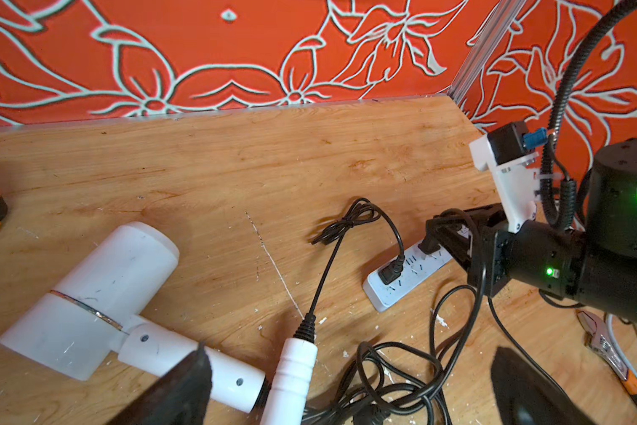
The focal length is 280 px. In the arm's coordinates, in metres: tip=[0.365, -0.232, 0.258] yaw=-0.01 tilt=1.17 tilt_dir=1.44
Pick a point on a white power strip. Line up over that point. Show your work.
White power strip: pixel (422, 264)
Going straight down, the gripper lands at: (286, 415)
Gap right in the image ≈ 0.163 m
Gap up in the image ≈ 0.163 m
Image right, in the arm's axes = (cos(yaw), sin(yaw)) = (cos(-0.01), sin(-0.01)) = (1.000, -0.010)
Image up, in the arm's axes = (-sin(yaw), cos(yaw)) = (0.010, 1.000)
Move = gap right × image right + gap up × image up = 0.163 × (1.000, -0.010) + 0.163 × (0.010, 1.000) = (0.165, 0.161) m
New position = tip + move = (0.365, -0.232) + (0.165, 0.161) = (0.530, -0.071) m
Distance to move = √(0.165² + 0.161²) = 0.231 m
Lined up before moving (within 0.02 m)? 0.231 ≥ 0.02, so no
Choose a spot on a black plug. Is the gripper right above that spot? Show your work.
Black plug: pixel (368, 420)
Going straight down, the gripper lands at: (286, 415)
Gap right in the image ≈ 0.080 m
Gap up in the image ≈ -0.001 m
Image right, in the arm's axes = (cos(yaw), sin(yaw)) = (cos(-0.01), sin(-0.01)) = (1.000, -0.010)
Image up, in the arm's axes = (-sin(yaw), cos(yaw)) = (0.010, 1.000)
Move = gap right × image right + gap up × image up = 0.080 × (1.000, -0.010) + (-0.001) × (0.010, 1.000) = (0.080, -0.002) m
New position = tip + move = (0.365, -0.232) + (0.080, -0.002) = (0.445, -0.234) m
Distance to move = √(0.080² + (-0.002)²) = 0.080 m
Lined up (within 0.02 m)? 0.080 ≥ 0.02, so no
